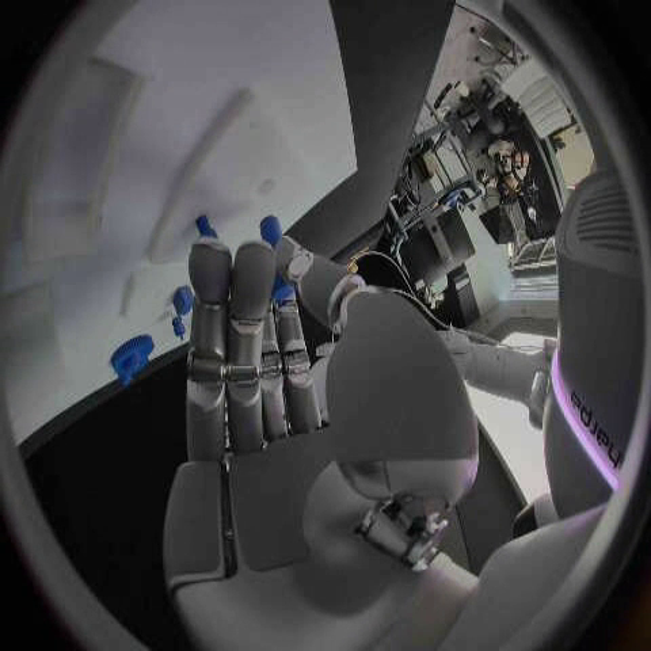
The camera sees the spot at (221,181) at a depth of 9.2 cm.
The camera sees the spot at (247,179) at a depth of 10.6 cm.
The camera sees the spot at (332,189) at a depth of 20.4 cm.
